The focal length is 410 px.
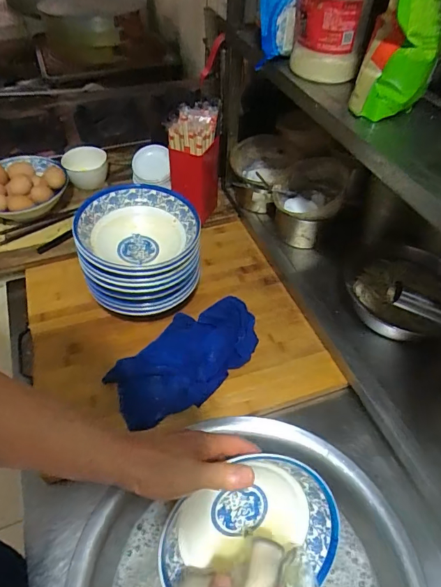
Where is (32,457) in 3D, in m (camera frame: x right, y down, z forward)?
(-0.170, 0.148, 0.374)

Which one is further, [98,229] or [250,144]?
[250,144]

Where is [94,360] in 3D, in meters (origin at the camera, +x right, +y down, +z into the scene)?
(-0.209, 0.111, 0.689)

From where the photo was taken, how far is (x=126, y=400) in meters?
0.641

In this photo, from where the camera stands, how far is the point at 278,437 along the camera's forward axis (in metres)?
0.518

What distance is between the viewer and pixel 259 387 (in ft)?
2.162

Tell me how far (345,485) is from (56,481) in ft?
1.281

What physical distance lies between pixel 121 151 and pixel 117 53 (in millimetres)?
1835

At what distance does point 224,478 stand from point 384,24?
55.4 cm

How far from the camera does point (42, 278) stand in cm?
85.3

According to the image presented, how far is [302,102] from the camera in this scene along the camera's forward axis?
0.612m

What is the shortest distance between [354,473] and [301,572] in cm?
12.5

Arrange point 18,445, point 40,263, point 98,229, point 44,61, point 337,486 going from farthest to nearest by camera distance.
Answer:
point 44,61 → point 40,263 → point 98,229 → point 337,486 → point 18,445

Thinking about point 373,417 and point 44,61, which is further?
point 44,61

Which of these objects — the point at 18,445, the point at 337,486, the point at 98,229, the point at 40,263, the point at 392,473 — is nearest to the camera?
the point at 18,445

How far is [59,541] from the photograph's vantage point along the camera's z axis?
0.539 metres

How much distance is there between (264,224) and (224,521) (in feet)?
2.023

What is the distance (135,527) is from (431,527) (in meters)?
0.393

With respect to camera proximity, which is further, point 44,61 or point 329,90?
point 44,61

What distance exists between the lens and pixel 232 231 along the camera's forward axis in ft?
3.077

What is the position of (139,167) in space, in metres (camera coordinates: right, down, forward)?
(-0.189, -0.295, 0.972)

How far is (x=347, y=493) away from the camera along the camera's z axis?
0.503m

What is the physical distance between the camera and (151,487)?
0.397 metres
